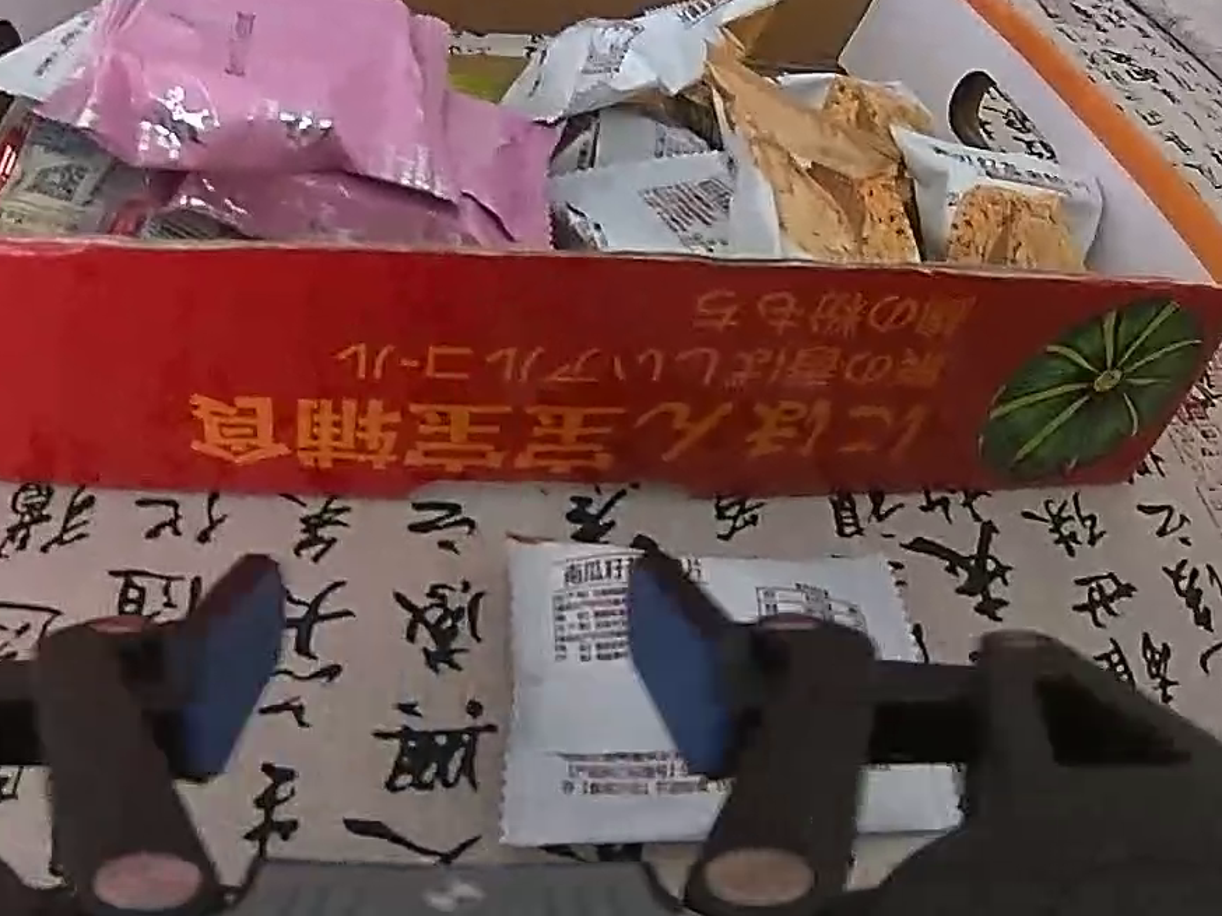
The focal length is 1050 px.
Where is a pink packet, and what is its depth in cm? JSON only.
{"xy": [200, 69], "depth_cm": 21.5}
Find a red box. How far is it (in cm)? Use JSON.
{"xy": [84, 360], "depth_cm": 18.5}
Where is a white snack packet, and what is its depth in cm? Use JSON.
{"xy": [597, 769], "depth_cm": 17.4}
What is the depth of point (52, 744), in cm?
7.4
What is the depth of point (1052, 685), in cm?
8.1
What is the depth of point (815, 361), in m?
0.193
